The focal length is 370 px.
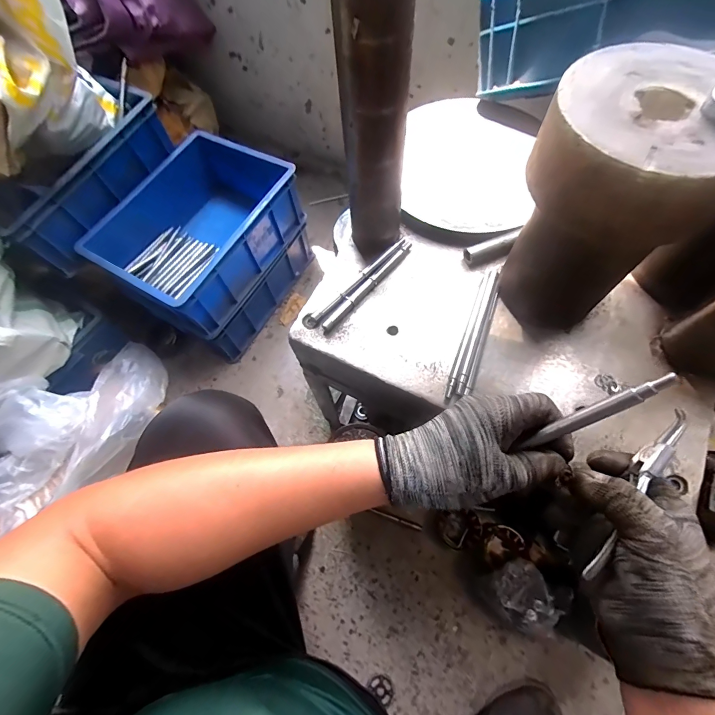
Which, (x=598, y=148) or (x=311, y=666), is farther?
(x=311, y=666)

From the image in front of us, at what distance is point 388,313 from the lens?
18.03 inches

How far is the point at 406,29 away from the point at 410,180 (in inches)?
8.78

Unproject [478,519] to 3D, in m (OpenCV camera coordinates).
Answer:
(0.238, 0.319, 0.724)

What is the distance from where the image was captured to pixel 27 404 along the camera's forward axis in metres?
0.686

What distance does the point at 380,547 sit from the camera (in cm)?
74.4

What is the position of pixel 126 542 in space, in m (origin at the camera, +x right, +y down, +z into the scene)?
(-0.167, 0.134, 0.266)

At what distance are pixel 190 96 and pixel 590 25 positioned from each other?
3.406 feet

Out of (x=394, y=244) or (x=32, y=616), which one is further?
(x=394, y=244)

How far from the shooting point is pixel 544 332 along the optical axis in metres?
0.433

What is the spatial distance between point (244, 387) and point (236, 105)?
3.084 ft

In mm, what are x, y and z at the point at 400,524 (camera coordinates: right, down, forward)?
(88, 343, 754)

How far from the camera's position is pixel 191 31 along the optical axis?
0.922 m

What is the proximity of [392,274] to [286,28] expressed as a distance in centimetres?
82.4

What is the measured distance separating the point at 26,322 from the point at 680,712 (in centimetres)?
103.5

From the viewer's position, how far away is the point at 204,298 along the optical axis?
726 mm

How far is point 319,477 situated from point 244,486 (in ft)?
0.194

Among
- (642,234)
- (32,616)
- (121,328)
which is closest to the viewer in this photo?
(32,616)

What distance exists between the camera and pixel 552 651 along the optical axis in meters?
0.655

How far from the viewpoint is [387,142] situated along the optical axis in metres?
0.365

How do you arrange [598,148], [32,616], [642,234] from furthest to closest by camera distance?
[642,234]
[598,148]
[32,616]

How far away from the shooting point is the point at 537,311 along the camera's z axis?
425mm

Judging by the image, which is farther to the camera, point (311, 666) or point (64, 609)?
point (311, 666)
